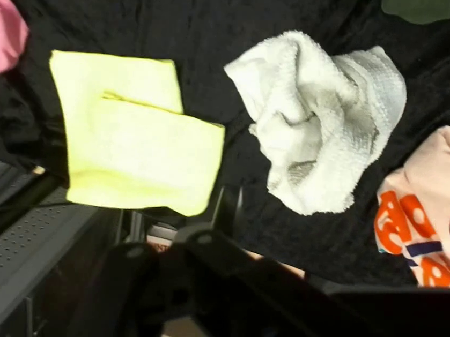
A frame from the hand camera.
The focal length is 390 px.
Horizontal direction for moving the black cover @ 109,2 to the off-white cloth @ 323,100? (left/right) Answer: Right.
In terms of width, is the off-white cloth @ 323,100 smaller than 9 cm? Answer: No.
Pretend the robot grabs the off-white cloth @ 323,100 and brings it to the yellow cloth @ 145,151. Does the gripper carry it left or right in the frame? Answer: Left.
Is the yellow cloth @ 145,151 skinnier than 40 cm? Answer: Yes.
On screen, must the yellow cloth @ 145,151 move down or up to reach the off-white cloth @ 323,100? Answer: Up.
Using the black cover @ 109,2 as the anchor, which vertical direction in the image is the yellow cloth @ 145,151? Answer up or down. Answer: Down.
